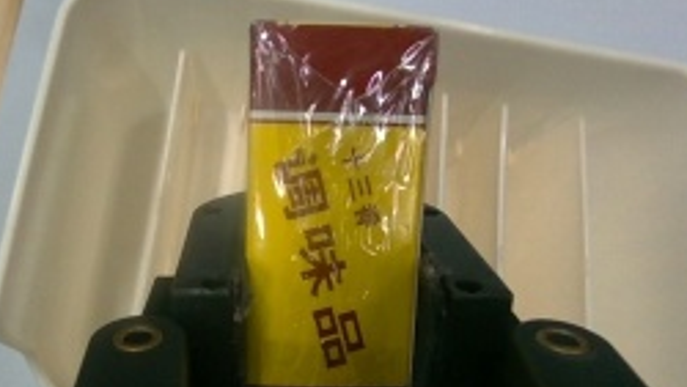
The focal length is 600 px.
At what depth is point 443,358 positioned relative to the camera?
80mm

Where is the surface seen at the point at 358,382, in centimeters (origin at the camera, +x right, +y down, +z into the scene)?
(0.2, 2.7, 8.6)

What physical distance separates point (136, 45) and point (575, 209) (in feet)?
0.581

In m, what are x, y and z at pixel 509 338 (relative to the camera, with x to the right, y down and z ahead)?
(0.020, 0.018, 0.077)

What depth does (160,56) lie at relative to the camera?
8.98 inches

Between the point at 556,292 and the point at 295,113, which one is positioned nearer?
the point at 295,113

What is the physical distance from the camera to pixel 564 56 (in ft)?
0.739

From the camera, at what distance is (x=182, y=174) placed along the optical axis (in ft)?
0.809

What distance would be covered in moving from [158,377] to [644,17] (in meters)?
0.377

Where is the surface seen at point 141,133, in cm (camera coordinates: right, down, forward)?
(-9.2, -2.8, 26.2)

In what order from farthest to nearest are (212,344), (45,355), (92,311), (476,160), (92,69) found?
(476,160)
(92,311)
(92,69)
(45,355)
(212,344)

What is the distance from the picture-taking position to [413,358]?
0.286ft

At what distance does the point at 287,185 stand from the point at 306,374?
27 millimetres

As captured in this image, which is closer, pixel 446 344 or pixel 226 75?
pixel 446 344

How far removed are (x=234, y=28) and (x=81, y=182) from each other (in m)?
0.082

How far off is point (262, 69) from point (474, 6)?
0.284m

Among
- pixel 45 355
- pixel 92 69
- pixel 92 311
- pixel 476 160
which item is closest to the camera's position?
pixel 45 355

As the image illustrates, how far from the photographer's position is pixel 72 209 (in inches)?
8.26

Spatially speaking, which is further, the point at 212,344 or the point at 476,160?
the point at 476,160

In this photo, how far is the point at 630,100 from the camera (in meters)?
0.244

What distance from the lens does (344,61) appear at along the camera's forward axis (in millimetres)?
83

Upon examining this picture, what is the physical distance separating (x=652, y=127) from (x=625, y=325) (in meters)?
0.076

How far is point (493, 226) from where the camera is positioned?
0.759 ft
